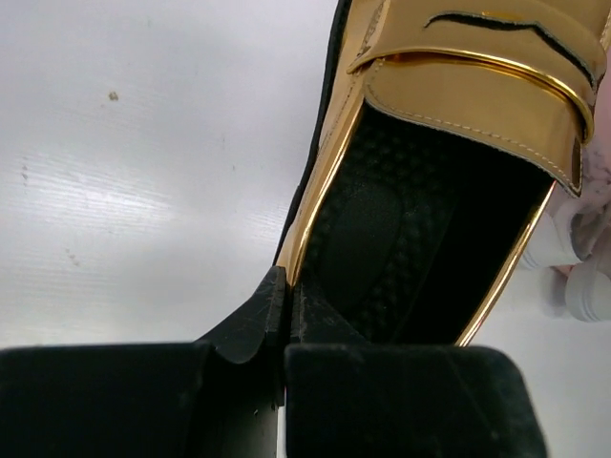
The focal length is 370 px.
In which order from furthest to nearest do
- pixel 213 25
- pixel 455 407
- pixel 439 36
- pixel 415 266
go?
pixel 213 25, pixel 415 266, pixel 439 36, pixel 455 407

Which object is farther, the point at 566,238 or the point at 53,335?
the point at 566,238

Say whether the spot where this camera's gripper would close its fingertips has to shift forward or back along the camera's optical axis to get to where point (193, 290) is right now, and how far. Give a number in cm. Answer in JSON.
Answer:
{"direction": "forward", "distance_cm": 22.0}

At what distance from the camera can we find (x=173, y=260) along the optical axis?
36.2 cm

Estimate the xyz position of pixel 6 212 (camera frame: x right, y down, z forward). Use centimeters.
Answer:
(-25.5, -1.9, 31.2)

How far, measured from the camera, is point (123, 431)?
0.029 m

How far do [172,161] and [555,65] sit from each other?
32.6cm

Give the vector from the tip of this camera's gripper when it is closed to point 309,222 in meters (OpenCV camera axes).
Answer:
(0.006, -0.020, -0.028)

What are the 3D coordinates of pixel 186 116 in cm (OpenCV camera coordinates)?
(-11.9, -11.5, 36.5)

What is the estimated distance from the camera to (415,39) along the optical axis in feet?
0.379

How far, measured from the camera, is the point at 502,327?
52.5 centimetres

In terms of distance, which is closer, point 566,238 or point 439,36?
point 439,36

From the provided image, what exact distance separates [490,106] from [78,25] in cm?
37.4

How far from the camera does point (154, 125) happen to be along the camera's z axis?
1.161 ft

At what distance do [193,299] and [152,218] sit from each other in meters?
0.088

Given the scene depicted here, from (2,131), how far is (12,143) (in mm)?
12

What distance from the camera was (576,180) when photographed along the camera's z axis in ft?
0.363

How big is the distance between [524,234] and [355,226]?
0.237 feet

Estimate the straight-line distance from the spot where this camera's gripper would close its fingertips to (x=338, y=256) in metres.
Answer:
0.031

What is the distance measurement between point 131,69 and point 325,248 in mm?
293

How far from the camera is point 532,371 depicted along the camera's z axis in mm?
547

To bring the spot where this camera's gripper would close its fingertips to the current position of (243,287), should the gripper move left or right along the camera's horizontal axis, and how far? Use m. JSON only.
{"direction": "left", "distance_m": 0.061}

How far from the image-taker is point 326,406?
1.19 inches

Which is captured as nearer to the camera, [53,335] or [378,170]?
[378,170]

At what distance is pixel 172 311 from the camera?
1.188 ft

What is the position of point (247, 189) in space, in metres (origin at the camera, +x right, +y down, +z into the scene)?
(-0.063, -0.047, 0.388)

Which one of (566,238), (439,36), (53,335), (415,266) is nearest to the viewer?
(439,36)
